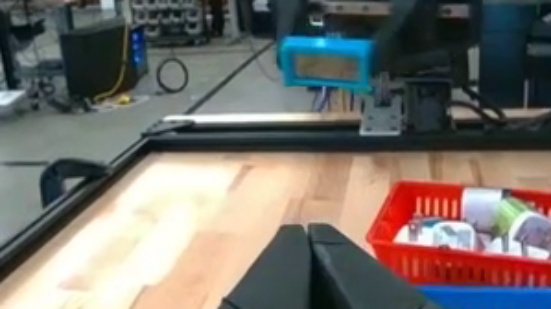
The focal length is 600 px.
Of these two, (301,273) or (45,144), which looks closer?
(301,273)

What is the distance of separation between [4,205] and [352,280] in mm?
2948

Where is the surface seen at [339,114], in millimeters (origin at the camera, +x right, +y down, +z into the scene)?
(90, -56, 853)

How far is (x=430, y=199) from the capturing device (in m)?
0.48

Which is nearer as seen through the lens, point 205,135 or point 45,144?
point 205,135

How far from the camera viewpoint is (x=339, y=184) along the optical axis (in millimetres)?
647

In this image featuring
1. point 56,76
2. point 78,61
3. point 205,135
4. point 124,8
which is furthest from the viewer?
point 124,8

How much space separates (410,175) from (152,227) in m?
0.28

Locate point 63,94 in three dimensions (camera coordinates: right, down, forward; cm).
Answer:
(-149.9, -42.2, 414.3)

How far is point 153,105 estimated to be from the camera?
405.3 centimetres

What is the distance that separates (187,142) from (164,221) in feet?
0.72

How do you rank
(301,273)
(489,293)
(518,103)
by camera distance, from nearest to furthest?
(301,273) → (489,293) → (518,103)

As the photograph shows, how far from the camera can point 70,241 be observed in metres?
0.56

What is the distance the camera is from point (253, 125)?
0.83m

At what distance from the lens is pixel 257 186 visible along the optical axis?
65.5cm

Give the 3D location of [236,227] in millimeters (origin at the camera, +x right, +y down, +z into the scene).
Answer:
(-37, 69, 566)

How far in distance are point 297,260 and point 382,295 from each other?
1.6 centimetres

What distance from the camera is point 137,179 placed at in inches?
27.66

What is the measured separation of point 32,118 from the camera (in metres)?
4.05

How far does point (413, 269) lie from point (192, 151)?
1.466 feet

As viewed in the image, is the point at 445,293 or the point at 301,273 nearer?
the point at 301,273

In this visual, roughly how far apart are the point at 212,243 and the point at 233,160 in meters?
0.21

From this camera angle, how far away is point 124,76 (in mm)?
4144
